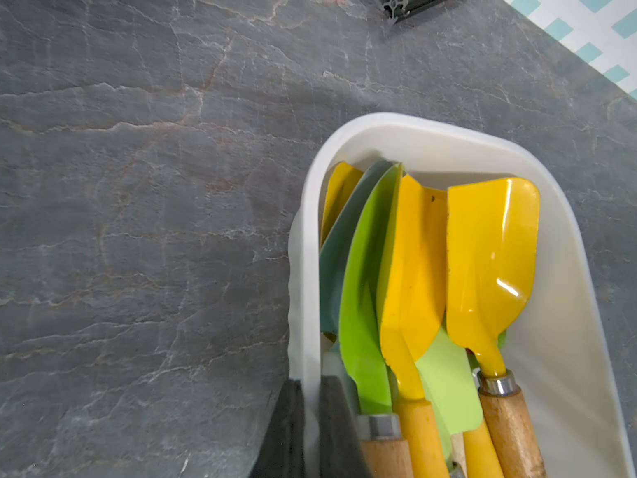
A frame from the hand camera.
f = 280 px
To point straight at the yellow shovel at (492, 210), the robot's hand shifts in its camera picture up.
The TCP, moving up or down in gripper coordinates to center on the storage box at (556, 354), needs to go 4.6 centimetres down.
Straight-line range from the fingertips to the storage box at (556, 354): 17.0 centimetres.
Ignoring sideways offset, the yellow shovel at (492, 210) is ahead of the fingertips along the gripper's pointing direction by 8.4 centimetres.
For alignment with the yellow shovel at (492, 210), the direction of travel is right.
